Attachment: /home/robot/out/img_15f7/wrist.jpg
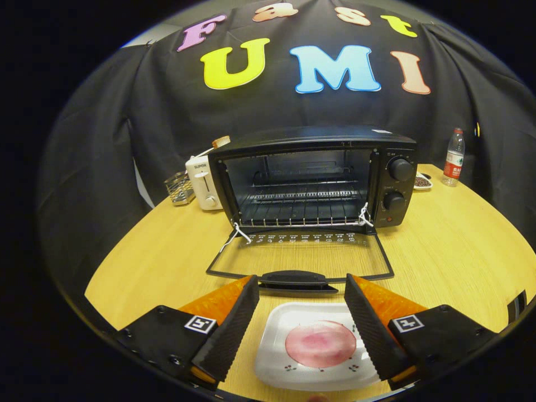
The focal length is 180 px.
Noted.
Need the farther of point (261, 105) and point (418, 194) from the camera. point (261, 105)
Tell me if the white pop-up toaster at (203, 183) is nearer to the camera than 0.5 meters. yes
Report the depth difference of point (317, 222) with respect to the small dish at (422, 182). -0.10 meters
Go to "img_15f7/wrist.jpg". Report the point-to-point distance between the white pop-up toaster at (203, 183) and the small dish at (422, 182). 0.59 meters
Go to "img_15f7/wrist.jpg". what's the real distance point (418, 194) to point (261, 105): 0.64 meters
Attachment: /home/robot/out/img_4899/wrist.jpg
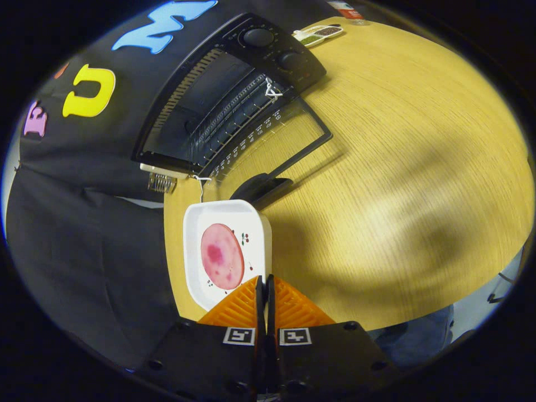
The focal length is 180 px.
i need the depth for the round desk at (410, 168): 0.13 meters
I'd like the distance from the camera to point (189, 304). 0.37 meters
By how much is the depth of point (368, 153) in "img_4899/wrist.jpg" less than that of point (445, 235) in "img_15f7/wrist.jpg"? 0.04 meters
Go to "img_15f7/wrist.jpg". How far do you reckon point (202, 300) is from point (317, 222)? 0.21 meters
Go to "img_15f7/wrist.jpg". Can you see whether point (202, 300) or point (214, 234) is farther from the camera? point (214, 234)
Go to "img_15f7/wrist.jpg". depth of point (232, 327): 0.07 meters
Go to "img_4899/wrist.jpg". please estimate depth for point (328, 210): 0.19 meters
